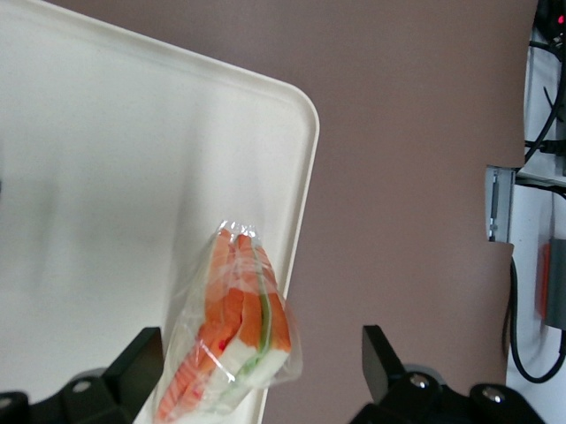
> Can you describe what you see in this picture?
Two black gripper fingers are near a clear plastic package of orange and white sticks with a green strip, which lies at the edge of a white tray on a brownish surface, with some cables and hardware off to the right.
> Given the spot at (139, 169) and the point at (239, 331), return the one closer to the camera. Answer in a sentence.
Between the spot at (139, 169) and the point at (239, 331), the one that comes first in depth is the point at (239, 331).
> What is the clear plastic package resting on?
A white tray
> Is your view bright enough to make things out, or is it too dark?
Bright enough to see clearly
